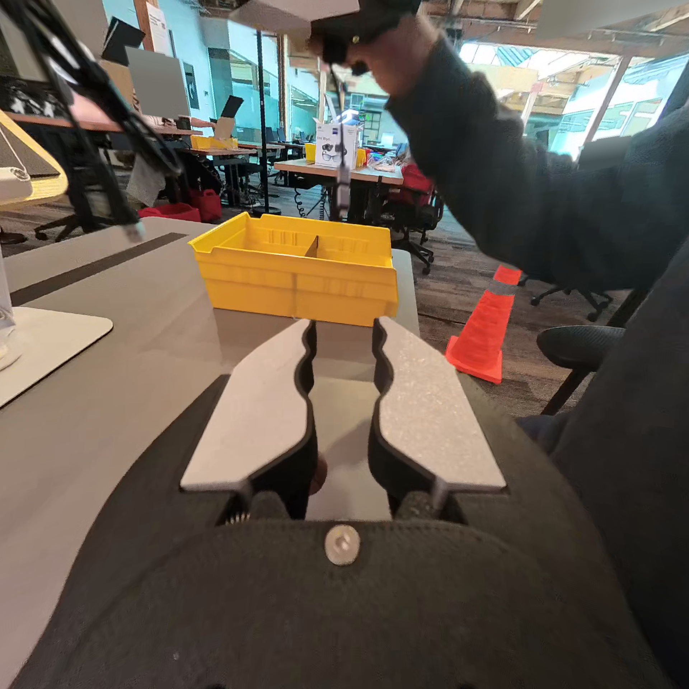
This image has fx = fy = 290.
- point (x=34, y=100) depth (metres): 1.80
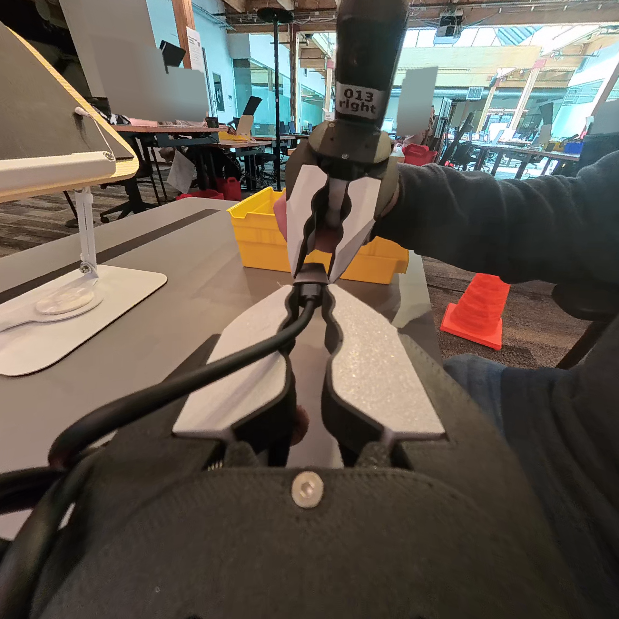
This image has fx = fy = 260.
- point (x=562, y=317) depth (metres): 1.62
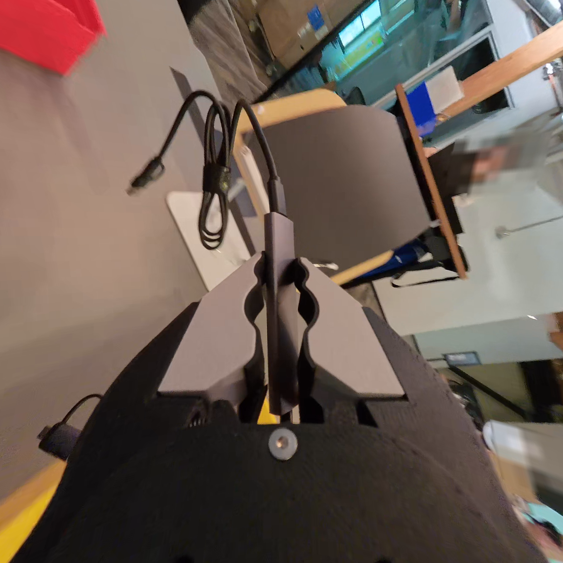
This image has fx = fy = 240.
- point (x=524, y=303) depth (metres): 3.67
